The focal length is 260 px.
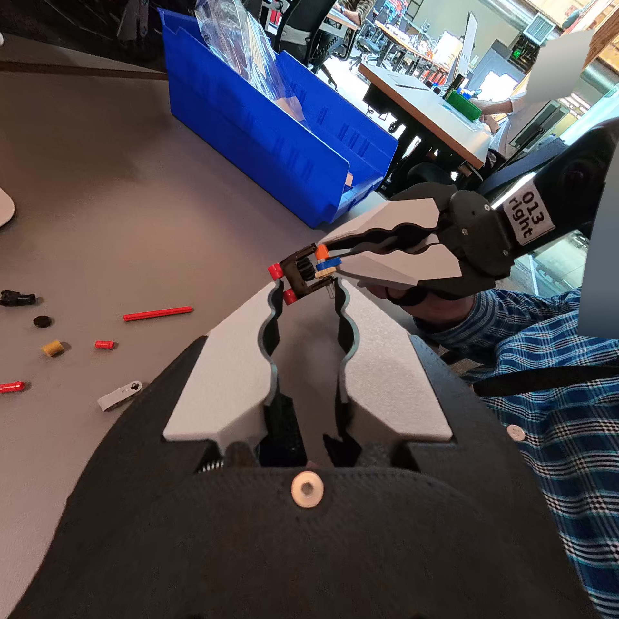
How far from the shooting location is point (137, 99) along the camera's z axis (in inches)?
14.05

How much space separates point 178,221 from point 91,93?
0.737ft

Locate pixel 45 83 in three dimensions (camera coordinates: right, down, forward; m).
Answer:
(-0.303, -0.260, 0.298)

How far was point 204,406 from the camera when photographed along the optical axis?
69 millimetres

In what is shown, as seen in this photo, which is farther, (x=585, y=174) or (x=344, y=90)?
(x=344, y=90)

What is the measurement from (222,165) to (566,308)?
483mm

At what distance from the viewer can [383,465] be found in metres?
0.056

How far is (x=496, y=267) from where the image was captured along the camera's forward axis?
0.195m

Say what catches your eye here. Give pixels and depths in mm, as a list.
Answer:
- red axle [157, 313]: 205 mm
- blue bin [268, 134]: 311 mm
- red pin [104, 344]: 178 mm
- small lego assembly [301, 276]: 147 mm
- grey table [117, 201]: 253 mm

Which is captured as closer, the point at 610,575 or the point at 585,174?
the point at 610,575

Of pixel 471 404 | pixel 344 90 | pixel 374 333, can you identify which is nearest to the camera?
pixel 471 404

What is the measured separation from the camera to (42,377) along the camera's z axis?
0.159 metres

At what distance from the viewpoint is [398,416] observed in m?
0.066

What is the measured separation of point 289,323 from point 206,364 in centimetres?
18.1

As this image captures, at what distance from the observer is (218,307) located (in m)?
0.237

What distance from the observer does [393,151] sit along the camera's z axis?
0.431 metres

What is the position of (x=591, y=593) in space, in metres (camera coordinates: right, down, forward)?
(0.137, 0.137, 0.126)

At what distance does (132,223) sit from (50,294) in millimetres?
96
